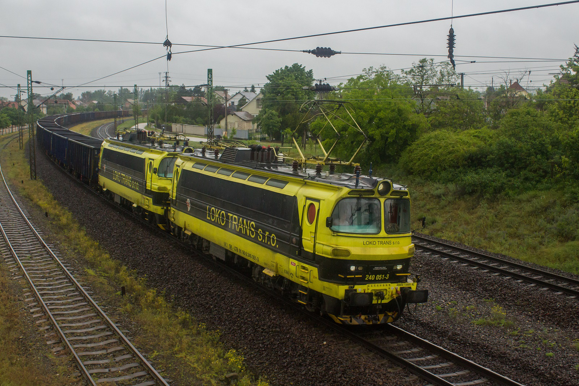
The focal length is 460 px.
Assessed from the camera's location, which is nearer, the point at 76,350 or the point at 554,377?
the point at 554,377

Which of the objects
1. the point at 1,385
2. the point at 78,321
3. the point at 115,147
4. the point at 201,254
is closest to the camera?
the point at 1,385

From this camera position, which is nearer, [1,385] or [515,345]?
[1,385]

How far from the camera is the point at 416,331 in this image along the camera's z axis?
9547 mm

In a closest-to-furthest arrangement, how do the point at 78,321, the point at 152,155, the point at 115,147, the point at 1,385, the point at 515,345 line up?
1. the point at 1,385
2. the point at 515,345
3. the point at 78,321
4. the point at 152,155
5. the point at 115,147

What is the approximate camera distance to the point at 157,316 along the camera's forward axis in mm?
10625

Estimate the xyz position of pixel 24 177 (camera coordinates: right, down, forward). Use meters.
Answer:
(-18.39, -1.06, 31.88)

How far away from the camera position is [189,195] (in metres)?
14.7

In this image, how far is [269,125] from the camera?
5006 cm

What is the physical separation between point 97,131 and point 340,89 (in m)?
48.0

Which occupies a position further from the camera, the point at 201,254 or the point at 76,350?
the point at 201,254

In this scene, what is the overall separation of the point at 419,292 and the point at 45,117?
7040cm

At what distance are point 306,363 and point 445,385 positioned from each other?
7.74 feet

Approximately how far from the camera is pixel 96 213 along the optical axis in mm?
20875

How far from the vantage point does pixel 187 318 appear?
10500mm

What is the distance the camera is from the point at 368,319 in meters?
9.04

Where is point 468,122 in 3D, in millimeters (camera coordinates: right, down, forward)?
(11781, -4613, 30141)

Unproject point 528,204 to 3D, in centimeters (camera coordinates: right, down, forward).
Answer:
(1000, 48, 1917)

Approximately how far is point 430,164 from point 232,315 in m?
17.7

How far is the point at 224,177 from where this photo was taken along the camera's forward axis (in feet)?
42.1

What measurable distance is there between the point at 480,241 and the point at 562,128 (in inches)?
354

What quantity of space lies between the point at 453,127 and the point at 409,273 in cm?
2324

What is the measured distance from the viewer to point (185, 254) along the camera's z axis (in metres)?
15.1
